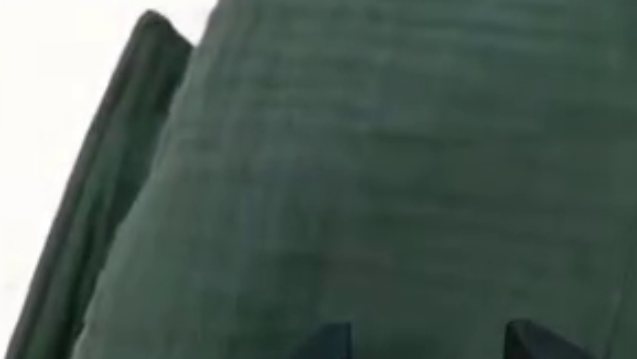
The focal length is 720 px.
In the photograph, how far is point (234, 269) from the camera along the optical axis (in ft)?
0.44

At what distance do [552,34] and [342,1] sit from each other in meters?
0.04

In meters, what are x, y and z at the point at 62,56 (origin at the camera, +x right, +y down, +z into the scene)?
(-0.073, -0.035, 0.212)

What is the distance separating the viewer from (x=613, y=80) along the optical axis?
5.31 inches

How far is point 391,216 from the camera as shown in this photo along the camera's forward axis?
0.437 feet

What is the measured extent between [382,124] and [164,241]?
48 millimetres

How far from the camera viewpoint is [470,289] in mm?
128

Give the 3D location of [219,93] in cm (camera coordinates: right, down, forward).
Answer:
(-2.0, -1.7, 14.7)

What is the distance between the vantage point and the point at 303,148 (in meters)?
0.14

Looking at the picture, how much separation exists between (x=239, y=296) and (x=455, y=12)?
0.07 meters

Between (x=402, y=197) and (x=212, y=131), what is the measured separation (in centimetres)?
4.0

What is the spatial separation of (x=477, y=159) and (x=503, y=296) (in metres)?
0.03

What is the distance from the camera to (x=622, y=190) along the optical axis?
129 millimetres

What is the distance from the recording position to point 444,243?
0.13m

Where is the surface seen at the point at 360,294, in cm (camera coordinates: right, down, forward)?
(0.8, 2.1, 13.0)

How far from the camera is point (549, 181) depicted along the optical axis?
0.432 ft

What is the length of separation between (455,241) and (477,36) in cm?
4.1

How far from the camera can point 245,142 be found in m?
0.14
